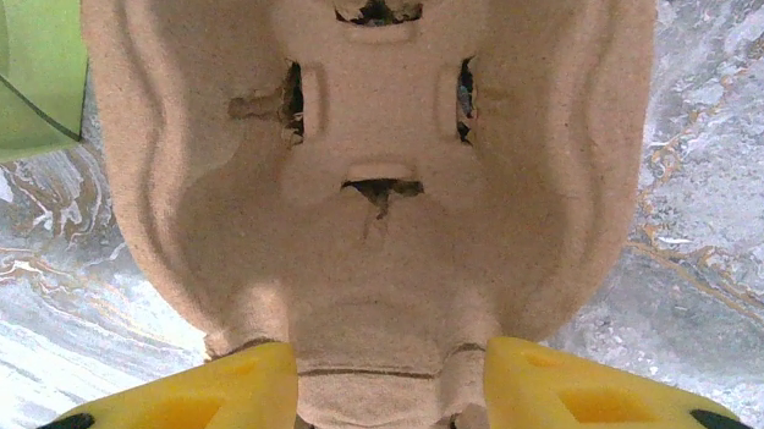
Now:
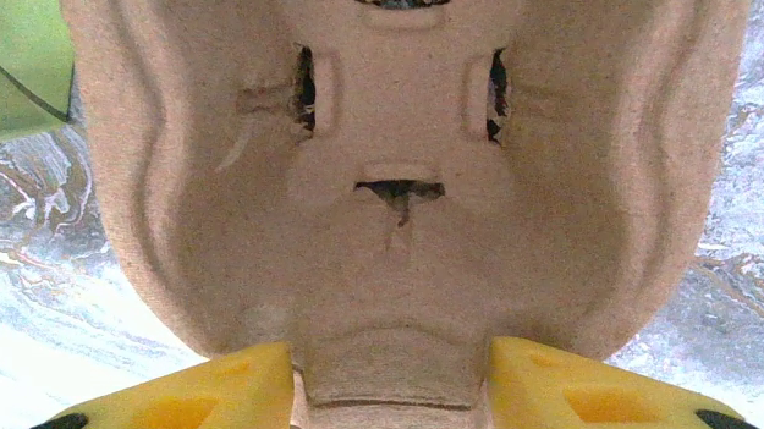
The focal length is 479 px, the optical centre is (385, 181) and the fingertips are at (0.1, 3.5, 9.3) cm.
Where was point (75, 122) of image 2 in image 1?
[86, 142]
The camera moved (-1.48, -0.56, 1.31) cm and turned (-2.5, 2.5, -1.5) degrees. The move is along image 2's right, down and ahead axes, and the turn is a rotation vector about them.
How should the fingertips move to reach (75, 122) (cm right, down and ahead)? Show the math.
In image 1: (86, 142)
Lens distortion: small
With the camera's turn undone = (86, 142) rotated by (2.5, -2.5, 1.5) degrees = (56, 111)
Shift in x = 56 - 75 = -19 px
Pixels from centre = 56 - 385 = -329 px
Depth = (focal length * move right - pixels from centre * move ahead) / shift = (479 * (-1.48) - (-329) * 1.31) / (-19) = (-708.92 - (-430.99)) / (-19) = -277.93 / (-19) = 14.6 cm
Right of the camera ~ -9.6 cm
Down from the camera ~ -1.8 cm
From the fingertips = (right, down, depth) - fingertips = (-9.6, -1.8, 14.6) - (0.1, 3.5, 9.3) = (-9.7, -5.3, 5.3) cm
Is that point where the fingertips would close? no
